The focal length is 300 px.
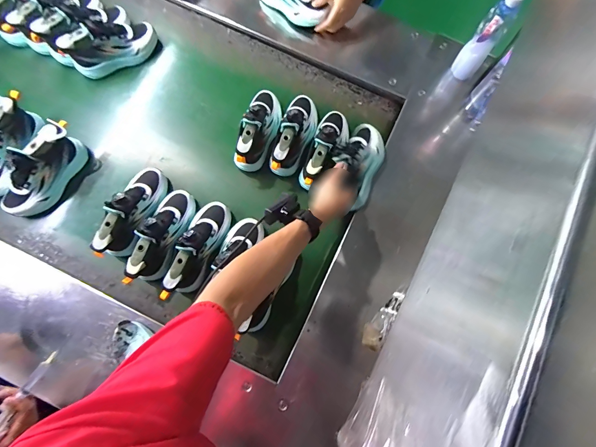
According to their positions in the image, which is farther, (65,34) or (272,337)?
(65,34)

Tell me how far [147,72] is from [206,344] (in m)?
0.883

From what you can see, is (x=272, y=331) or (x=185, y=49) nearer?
(x=272, y=331)

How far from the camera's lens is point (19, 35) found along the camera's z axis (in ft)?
2.732

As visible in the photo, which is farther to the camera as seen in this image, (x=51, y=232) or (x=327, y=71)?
(x=327, y=71)

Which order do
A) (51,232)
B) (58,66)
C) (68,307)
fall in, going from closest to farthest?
(68,307) < (51,232) < (58,66)

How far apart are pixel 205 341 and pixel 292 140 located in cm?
53.4

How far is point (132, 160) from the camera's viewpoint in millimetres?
797

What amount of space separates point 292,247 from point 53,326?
601mm

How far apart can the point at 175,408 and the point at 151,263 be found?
501 mm

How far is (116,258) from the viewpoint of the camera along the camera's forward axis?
2.445 ft

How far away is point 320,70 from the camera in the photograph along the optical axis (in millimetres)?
881

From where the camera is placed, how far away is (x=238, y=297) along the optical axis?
0.378m

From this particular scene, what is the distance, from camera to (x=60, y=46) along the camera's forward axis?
77.7 centimetres

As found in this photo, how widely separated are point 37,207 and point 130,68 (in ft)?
1.452

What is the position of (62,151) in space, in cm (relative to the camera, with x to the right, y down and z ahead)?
(-56.9, -17.4, 73.8)

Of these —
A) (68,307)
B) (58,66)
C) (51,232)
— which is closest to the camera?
(68,307)

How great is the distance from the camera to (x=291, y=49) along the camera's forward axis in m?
0.925

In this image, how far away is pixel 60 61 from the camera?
82.9 centimetres

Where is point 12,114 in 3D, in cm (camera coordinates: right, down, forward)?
(-70.1, -26.6, 75.0)

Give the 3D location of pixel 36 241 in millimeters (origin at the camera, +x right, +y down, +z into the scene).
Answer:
(-639, 45, 744)

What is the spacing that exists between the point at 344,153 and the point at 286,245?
0.328m

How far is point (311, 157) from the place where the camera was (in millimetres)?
716
